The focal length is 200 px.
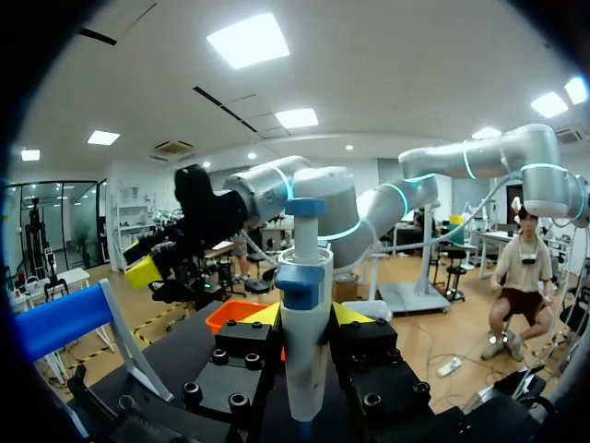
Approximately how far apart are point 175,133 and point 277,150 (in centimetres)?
239.5

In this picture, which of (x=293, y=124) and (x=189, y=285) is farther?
(x=293, y=124)

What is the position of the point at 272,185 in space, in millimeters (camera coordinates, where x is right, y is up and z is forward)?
(-52, 73, 309)

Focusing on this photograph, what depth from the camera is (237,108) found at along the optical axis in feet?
7.47

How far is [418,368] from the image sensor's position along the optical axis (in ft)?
3.30

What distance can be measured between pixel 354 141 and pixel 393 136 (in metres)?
0.83

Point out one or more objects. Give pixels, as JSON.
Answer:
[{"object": "pipette", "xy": [303, 277]}]

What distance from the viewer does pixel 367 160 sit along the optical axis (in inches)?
194.79

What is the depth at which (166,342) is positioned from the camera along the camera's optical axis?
1.347ft

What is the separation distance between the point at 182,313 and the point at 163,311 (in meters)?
0.28

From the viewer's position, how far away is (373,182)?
498.9 cm

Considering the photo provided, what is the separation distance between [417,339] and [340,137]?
11.668 ft

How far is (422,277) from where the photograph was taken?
2011mm

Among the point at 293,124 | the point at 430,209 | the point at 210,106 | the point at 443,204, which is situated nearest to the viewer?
the point at 430,209

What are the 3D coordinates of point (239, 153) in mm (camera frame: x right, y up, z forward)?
(-1552, 1836, 4211)

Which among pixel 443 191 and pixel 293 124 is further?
pixel 443 191

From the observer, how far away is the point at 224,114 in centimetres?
240.0

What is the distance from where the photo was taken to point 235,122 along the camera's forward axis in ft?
8.95
